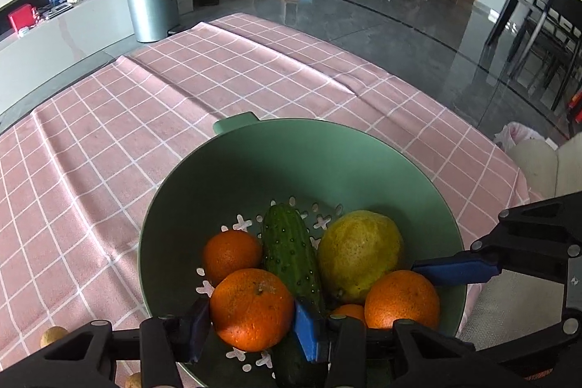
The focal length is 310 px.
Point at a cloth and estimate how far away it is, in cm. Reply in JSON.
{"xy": [32, 235], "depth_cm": 26.0}
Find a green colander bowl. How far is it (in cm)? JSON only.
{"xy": [330, 170], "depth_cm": 24.0}
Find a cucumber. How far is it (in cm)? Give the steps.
Position in the image: (289, 254)
Edges: (264, 266), (316, 257)
Apparent size = √((316 − 264)² + (266 − 257)²) = 53 px
Real size ≈ 3.6 cm
Distance = focal length × real size / apparent size = 310 × 3.6 / 53 = 21.1 cm
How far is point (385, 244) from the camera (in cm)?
18.7
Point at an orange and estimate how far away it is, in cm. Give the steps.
Position in the image: (252, 306)
Edges: (222, 281), (282, 338)
Apparent size = √((282 − 222)² + (338 − 281)²) = 83 px
Real size ≈ 4.0 cm
Distance = focal length × real size / apparent size = 310 × 4.0 / 83 = 14.9 cm
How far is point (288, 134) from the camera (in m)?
0.221
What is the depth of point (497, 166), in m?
0.305
